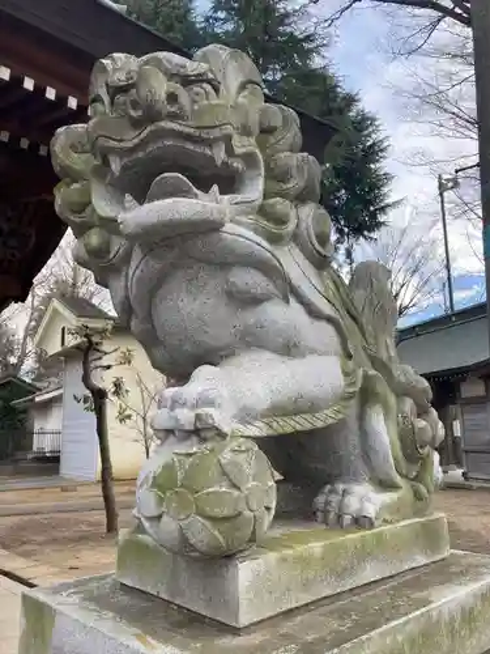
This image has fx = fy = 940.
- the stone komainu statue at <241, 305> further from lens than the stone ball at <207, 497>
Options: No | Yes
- Yes
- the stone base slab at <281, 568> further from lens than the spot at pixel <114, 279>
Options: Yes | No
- No
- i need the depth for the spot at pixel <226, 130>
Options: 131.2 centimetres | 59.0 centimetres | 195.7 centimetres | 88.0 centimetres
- 195.7 centimetres
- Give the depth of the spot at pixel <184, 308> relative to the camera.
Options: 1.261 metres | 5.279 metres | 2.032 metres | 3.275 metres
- 2.032 metres
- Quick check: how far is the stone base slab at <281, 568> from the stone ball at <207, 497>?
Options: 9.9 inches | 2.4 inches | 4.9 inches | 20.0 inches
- 9.9 inches
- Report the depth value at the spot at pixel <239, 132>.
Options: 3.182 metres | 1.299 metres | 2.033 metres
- 2.033 metres
